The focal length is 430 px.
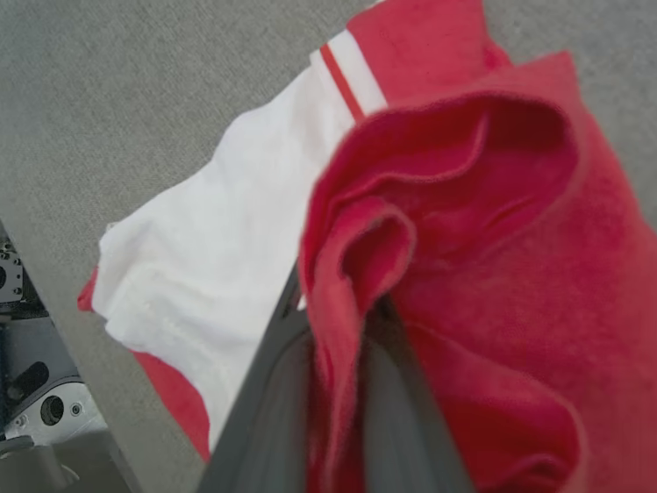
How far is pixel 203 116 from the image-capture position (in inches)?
6.80

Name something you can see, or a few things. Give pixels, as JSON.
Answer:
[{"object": "garment", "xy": [540, 268]}]

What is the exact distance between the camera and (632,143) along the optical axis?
0.133 meters

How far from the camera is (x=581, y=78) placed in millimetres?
138

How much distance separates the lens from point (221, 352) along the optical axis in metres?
0.147

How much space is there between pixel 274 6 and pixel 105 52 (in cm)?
8.3

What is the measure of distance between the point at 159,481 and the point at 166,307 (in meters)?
0.071

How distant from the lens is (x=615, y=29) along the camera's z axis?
0.453 feet

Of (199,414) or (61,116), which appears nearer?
(199,414)

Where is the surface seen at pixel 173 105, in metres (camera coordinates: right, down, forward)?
(-0.065, -0.059, 0.177)

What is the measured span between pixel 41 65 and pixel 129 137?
0.069 meters

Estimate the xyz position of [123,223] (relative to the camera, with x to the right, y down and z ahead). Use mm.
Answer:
(-73, -8, 153)

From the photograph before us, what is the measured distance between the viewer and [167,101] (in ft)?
0.584

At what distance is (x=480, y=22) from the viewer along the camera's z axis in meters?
0.138

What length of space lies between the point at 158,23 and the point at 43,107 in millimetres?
70

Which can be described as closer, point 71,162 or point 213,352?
point 213,352

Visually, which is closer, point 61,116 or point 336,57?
point 336,57

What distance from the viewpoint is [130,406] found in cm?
17.2
